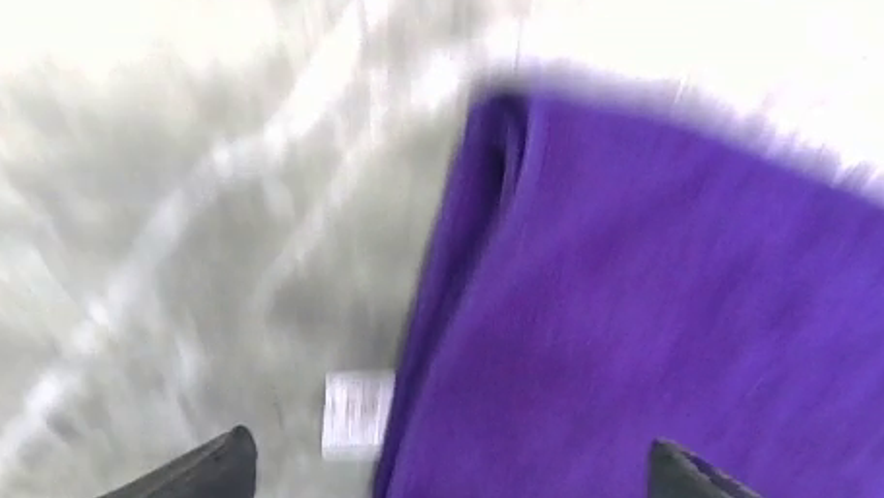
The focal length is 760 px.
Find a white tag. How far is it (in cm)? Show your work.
Pixel: (357, 396)
Edges: (324, 415), (386, 415)
Size in pixels = 386 − 324 = 62 px
Physical size ≈ 1.9 cm
Distance = focal length × physical size / size in pixels = 760 × 1.9 / 62 = 23.3 cm
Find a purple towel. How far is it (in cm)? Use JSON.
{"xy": [638, 281], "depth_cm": 24.4}
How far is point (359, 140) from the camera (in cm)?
20.3
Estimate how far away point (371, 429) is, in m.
0.231
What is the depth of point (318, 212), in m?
0.204
